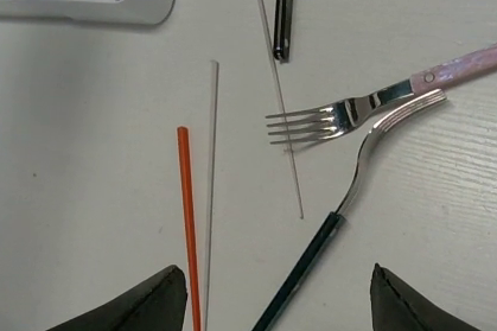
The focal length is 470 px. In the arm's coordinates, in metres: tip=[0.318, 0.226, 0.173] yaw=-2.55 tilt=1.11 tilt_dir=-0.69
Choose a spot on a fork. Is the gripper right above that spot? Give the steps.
Fork: at (332, 121)
Spot straight below the gripper: (414, 287)
Offset right in the picture ≈ -0.053 m
Offset up in the picture ≈ 0.114 m
Picture right, in the arm's axes = (cos(yaw), sin(yaw)) = (cos(-2.55), sin(-2.55)) = (-0.830, -0.558)
Picture up, in the arm's axes = (-sin(yaw), cos(yaw)) = (0.558, -0.830)
Move = offset right × picture right + offset up × picture up = -0.053 × (-0.830, -0.558) + 0.114 × (0.558, -0.830) = (0.108, -0.065) m
Target = tip + move = (0.318, 0.226) + (0.108, -0.065) = (0.426, 0.161) m
Distance to move = √(0.108² + (-0.065)²) = 0.126 m
Lined up (within 0.02 m)? 0.126 ≥ 0.02, so no
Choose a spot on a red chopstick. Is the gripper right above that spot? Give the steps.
Red chopstick: at (184, 153)
Spot straight below the gripper: (414, 287)
Offset right in the picture ≈ -0.186 m
Offset up in the picture ≈ 0.109 m
Picture right, in the arm's axes = (cos(yaw), sin(yaw)) = (cos(-2.55), sin(-2.55)) = (-0.830, -0.558)
Picture up, in the arm's axes = (-sin(yaw), cos(yaw)) = (0.558, -0.830)
Move = offset right × picture right + offset up × picture up = -0.186 × (-0.830, -0.558) + 0.109 × (0.558, -0.830) = (0.215, 0.013) m
Target = tip + move = (0.318, 0.226) + (0.215, 0.013) = (0.533, 0.239) m
Distance to move = √(0.215² + 0.013²) = 0.215 m
Lined up (within 0.02 m)? 0.215 ≥ 0.02, so no
